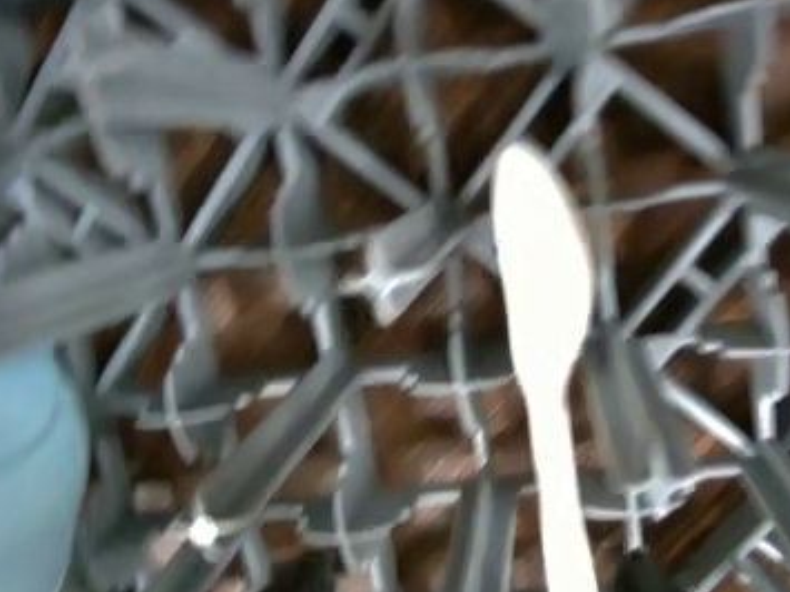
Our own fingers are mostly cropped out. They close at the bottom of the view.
1. In the wrist camera image, what side-to-side and up-down translation aligns the tool tip with the spoon at column 541, row 245? Answer in inches. Answer in a sentence.
The alignment correction needed for the spoon at column 541, row 245 in the gripper's own frame is 1 inch to the right and 1 inch up.
2. Advance the TCP 4.9 inches along its approach direction: would it remain short of the spoon at column 541, row 245?
no
